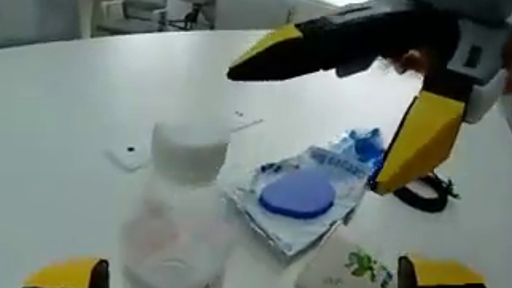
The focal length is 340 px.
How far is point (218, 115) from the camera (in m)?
0.58
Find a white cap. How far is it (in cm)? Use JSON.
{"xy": [188, 150], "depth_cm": 12.9}
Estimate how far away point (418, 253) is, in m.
0.34
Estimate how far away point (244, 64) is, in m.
0.18
